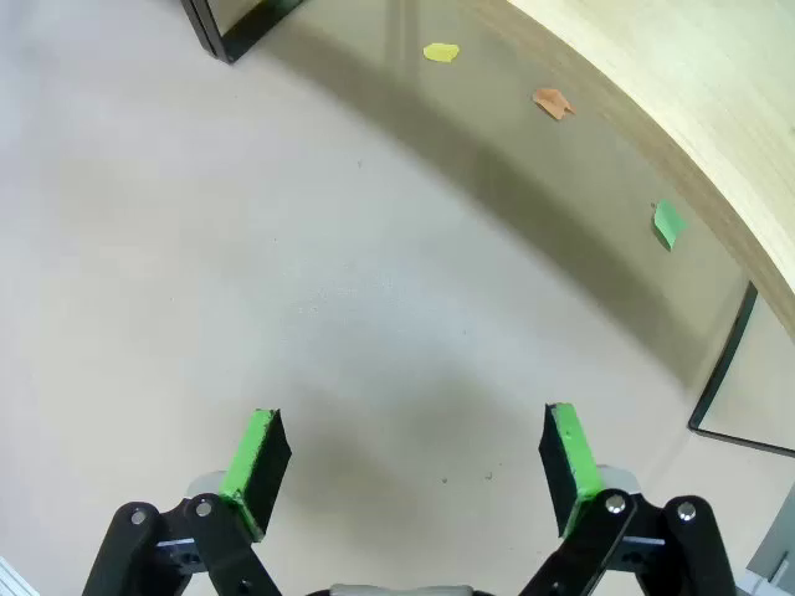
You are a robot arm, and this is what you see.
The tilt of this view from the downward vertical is 7 deg.
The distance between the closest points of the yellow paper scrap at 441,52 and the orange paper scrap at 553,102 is 0.055 m.
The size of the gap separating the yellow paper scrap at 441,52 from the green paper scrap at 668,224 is 0.167 m.
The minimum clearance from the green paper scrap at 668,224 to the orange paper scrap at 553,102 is 0.084 m.
